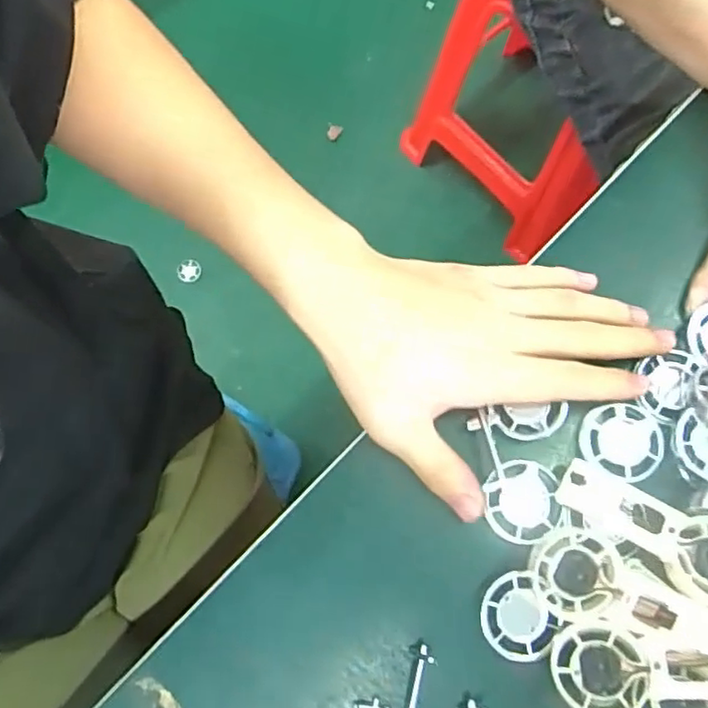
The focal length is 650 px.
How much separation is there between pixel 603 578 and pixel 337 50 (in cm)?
145.4

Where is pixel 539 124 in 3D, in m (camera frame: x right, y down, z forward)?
(0.360, -0.446, 1.260)

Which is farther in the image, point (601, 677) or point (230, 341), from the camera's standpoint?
point (230, 341)

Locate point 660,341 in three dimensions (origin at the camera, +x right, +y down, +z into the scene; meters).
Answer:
(0.155, -0.007, 0.328)

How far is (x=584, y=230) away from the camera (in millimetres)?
370

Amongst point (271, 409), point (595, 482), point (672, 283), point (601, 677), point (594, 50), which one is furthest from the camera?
point (271, 409)

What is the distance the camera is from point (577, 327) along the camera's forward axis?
1.063ft

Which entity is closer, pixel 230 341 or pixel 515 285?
pixel 515 285

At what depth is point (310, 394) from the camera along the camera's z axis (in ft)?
3.733

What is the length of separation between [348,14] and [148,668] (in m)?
1.507

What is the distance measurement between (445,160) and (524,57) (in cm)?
31.2

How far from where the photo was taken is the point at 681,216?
36.4cm

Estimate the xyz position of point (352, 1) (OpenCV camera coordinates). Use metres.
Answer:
(-0.003, -0.806, 1.482)

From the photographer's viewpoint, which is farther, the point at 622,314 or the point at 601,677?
the point at 622,314

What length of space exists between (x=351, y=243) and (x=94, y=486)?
0.669ft

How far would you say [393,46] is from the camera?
1416mm

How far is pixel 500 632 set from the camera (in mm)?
297

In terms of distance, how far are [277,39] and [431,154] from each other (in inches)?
23.57

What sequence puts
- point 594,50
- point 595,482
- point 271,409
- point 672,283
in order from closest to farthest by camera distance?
point 595,482 → point 672,283 → point 594,50 → point 271,409

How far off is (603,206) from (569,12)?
1.351 feet

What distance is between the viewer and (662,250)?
1.182 ft

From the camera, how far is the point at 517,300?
0.329 meters

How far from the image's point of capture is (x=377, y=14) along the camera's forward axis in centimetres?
143.1
